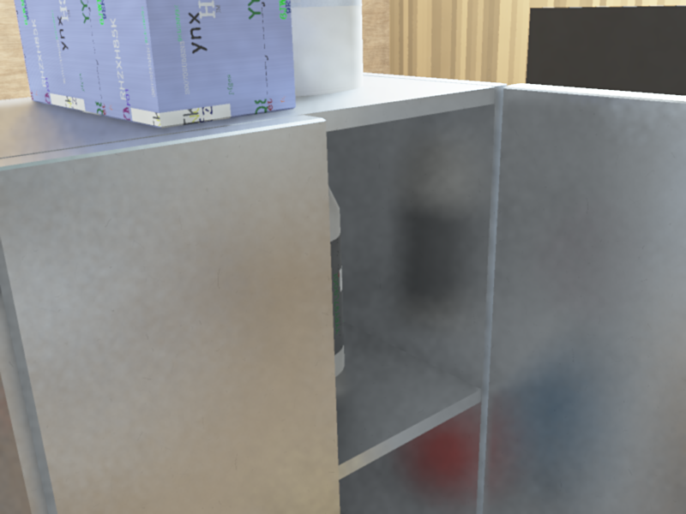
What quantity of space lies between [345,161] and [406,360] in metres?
0.13

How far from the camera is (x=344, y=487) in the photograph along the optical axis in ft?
1.81

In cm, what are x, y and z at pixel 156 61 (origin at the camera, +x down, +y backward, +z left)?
(-6.9, -24.5, 6.6)

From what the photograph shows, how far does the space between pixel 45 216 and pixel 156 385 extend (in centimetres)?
7.3

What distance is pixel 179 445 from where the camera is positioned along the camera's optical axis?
26.0 centimetres

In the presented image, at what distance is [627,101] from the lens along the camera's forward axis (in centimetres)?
30.1

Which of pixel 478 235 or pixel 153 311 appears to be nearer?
pixel 153 311

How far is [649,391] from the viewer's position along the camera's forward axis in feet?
1.07

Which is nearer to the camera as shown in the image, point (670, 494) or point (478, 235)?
point (670, 494)

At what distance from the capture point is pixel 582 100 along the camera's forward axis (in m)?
0.32

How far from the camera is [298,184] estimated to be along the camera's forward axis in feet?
0.87

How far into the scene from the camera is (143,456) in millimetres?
251

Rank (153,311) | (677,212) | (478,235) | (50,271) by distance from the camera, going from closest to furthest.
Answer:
(50,271) < (153,311) < (677,212) < (478,235)

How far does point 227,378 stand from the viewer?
0.875 feet

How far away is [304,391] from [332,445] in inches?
1.40

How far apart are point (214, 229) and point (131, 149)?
4.2cm

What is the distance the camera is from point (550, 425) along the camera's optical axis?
14.88 inches

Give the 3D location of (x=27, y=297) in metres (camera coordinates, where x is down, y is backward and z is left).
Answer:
(0.012, -0.211, 0.095)

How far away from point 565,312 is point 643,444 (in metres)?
0.07

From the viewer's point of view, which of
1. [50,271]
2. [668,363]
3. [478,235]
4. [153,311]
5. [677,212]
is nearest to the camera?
[50,271]

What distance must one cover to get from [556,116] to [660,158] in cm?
5.4

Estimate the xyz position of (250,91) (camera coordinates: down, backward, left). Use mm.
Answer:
(-65, -275, 36)
